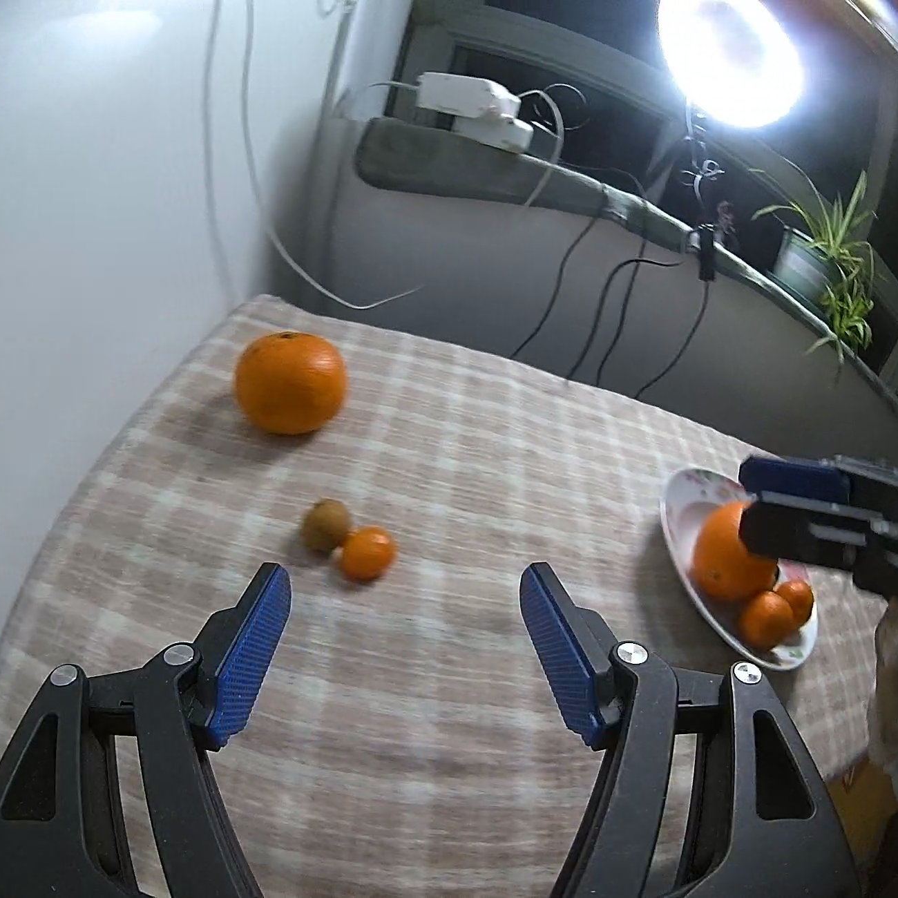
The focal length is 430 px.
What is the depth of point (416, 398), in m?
0.318
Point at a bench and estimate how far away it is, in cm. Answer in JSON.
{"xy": [483, 691], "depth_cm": 17.1}
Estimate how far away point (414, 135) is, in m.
0.378
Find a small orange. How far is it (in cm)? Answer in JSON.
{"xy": [367, 552], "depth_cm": 19.6}
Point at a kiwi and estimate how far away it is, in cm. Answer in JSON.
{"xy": [325, 524], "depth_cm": 20.0}
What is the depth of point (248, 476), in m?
0.233
